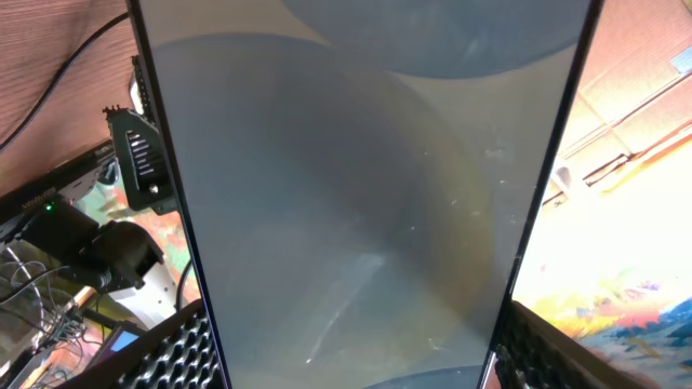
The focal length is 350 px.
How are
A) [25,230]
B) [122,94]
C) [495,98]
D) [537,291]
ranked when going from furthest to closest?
[537,291] → [122,94] → [25,230] → [495,98]

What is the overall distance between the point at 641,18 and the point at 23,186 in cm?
106.3

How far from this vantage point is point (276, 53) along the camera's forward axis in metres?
0.062

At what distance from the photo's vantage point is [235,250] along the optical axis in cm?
7.7

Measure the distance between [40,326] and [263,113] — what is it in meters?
1.575

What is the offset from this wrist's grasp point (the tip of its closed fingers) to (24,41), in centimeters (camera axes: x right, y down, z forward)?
(-25.8, -15.7, 18.4)

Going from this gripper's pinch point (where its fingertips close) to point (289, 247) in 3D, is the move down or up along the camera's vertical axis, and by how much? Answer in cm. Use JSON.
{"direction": "up", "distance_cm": 2.2}

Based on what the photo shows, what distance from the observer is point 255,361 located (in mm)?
89

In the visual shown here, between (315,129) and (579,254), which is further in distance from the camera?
(579,254)

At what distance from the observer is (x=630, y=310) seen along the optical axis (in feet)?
3.665

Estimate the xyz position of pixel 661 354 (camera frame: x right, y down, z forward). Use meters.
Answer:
(1.084, 0.552, 1.203)

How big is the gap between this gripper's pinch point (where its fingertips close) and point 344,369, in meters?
0.012

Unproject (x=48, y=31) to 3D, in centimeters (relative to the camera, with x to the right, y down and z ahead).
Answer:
(-25.2, -13.8, 29.3)

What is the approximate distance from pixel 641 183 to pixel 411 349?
1069mm

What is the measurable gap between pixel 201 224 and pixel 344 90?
0.041 metres

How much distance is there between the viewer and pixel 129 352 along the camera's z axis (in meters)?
0.064

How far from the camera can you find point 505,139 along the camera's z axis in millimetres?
68

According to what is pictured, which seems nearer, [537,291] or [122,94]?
[122,94]

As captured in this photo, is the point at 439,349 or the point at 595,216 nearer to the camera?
the point at 439,349

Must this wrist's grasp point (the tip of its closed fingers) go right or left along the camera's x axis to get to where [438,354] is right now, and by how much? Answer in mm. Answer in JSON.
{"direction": "right", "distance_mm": 24}

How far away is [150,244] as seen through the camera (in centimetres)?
48.0

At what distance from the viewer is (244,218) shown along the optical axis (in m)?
0.074

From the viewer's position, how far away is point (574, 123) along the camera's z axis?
815mm

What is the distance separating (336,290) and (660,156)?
106.4 centimetres

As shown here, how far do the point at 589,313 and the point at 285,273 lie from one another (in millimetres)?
1389

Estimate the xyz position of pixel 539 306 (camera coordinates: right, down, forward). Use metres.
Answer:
(0.633, 0.367, 1.150)

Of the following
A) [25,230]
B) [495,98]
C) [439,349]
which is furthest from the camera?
[25,230]
